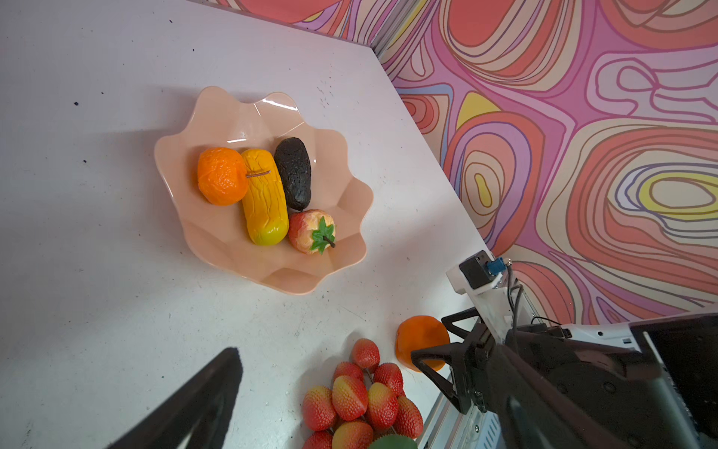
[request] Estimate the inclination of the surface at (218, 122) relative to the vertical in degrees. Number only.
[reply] 43
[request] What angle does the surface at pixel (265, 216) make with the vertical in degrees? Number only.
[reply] 64
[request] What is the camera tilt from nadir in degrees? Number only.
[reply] 44
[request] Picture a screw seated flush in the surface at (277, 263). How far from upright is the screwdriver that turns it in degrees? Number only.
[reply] 34
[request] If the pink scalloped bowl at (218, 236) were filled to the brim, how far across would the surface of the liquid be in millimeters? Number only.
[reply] 240
